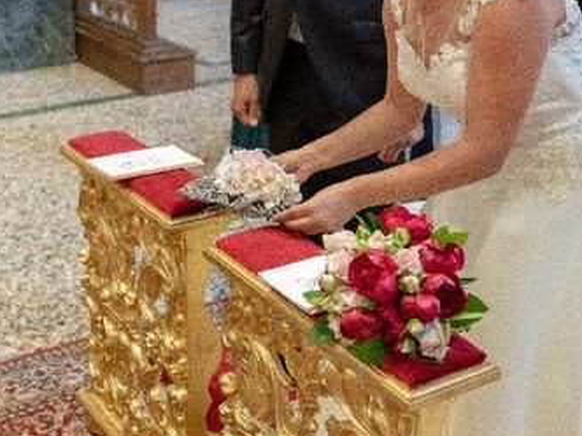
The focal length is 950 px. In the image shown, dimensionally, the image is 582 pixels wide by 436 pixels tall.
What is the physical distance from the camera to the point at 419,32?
1936 millimetres

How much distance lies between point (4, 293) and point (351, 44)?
163 cm

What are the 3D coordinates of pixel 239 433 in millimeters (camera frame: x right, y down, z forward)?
(-104, 430, 1902)

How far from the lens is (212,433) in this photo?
2.22 meters

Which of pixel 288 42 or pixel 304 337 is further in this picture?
pixel 288 42

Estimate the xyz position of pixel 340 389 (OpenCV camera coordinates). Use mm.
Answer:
(79, 274, 1535)

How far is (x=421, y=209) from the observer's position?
2.56 metres

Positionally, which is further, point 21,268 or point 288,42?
point 21,268

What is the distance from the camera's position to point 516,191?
192 cm

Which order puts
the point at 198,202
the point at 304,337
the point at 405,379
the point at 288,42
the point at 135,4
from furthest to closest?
the point at 135,4, the point at 288,42, the point at 198,202, the point at 304,337, the point at 405,379

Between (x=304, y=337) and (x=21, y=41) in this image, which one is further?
(x=21, y=41)

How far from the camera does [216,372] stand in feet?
7.42

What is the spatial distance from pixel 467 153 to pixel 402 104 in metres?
0.44

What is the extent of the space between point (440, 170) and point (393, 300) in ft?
1.46

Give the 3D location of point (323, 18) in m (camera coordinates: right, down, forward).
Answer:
(0.09, -0.58, 2.76)

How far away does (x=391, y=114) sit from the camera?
2.16 meters

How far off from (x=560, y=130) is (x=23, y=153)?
3.64 metres

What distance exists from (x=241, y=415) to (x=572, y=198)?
2.49 ft

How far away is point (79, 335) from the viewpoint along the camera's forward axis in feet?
10.6

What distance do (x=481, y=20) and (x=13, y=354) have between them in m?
2.04

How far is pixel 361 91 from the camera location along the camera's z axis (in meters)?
2.82

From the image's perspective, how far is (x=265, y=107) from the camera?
3.06 m

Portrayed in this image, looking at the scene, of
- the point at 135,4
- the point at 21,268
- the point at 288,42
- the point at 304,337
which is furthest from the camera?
the point at 135,4
